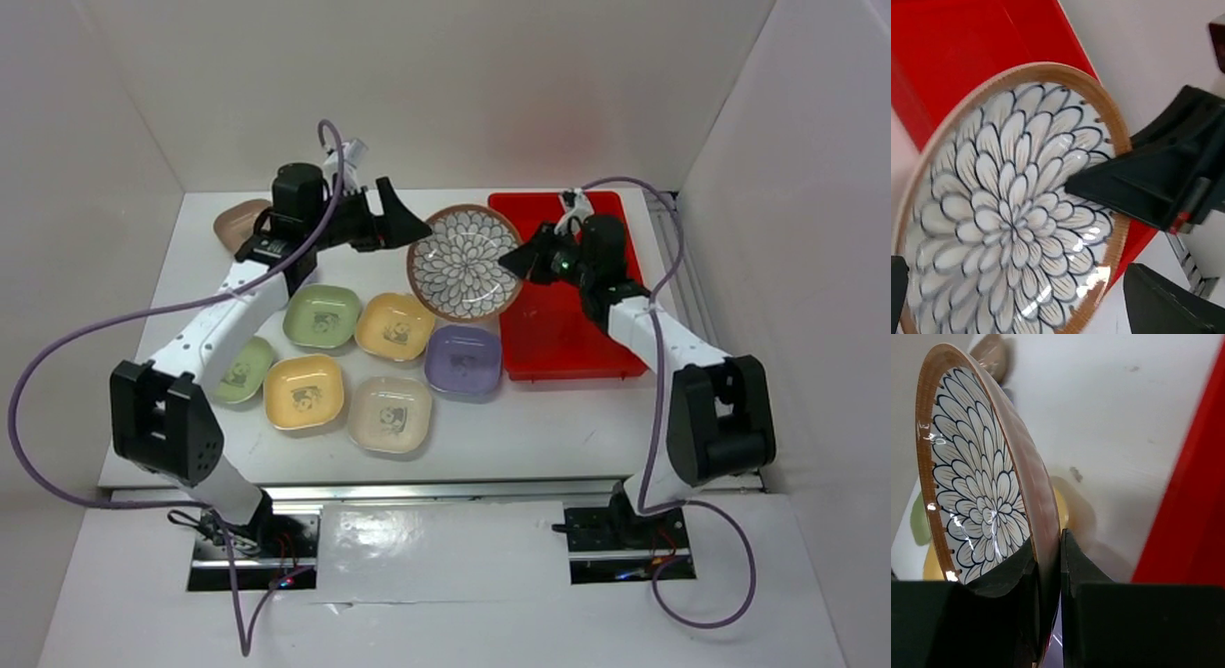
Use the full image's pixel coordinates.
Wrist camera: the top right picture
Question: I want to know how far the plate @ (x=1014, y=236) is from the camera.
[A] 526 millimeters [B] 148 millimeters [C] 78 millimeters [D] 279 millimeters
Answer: D

